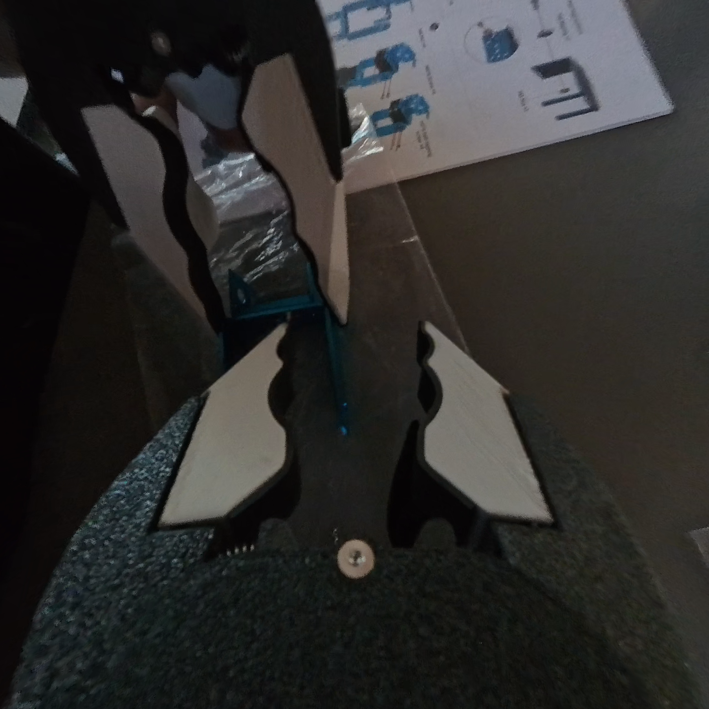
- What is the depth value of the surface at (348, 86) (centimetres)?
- About 20 cm
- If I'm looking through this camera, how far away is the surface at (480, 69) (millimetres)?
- About 192 mm
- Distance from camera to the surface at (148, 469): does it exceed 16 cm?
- No
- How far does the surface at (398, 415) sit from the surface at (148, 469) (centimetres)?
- About 11 cm
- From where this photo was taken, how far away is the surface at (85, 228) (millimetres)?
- About 213 mm
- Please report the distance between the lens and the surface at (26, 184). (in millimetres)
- About 195 mm
